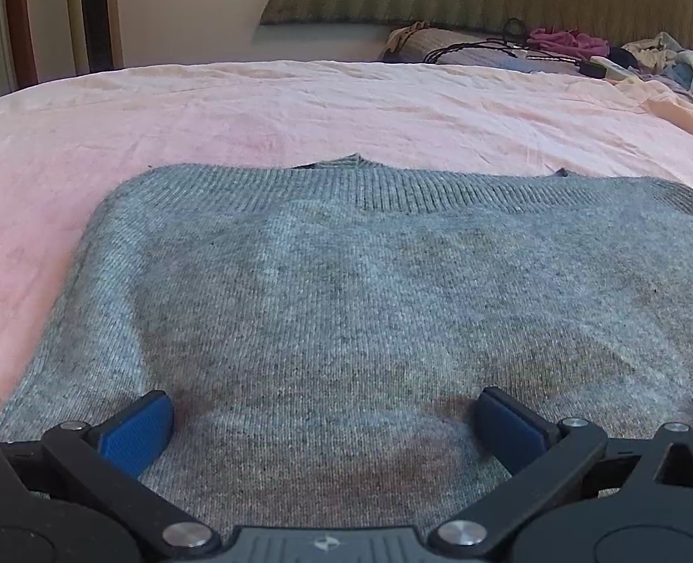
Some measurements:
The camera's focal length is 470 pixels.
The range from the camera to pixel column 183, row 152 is 13 inches.
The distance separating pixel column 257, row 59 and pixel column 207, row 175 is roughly 46 inches.
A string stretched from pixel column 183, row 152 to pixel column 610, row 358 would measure 12 inches.
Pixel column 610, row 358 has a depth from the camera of 6 inches.
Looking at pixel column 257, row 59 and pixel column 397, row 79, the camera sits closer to pixel column 397, row 79.
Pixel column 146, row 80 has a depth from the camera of 20 inches.
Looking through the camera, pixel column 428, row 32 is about 44 inches away.
